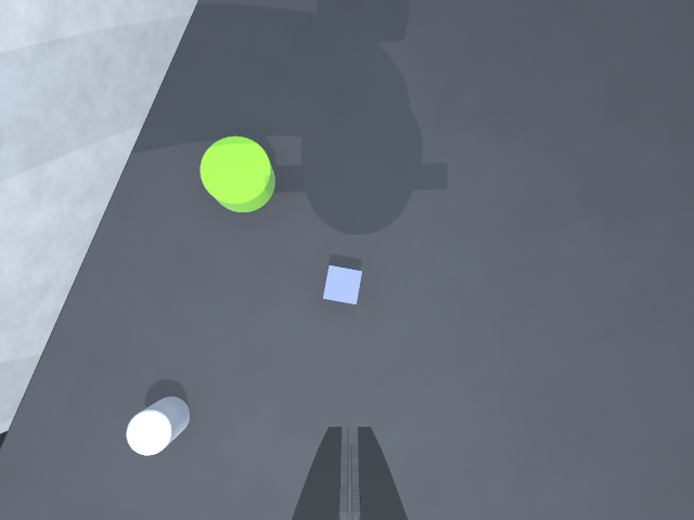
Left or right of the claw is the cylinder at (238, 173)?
left
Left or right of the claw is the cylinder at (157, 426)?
left
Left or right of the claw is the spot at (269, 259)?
left
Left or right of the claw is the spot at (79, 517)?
left
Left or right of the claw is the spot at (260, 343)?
left
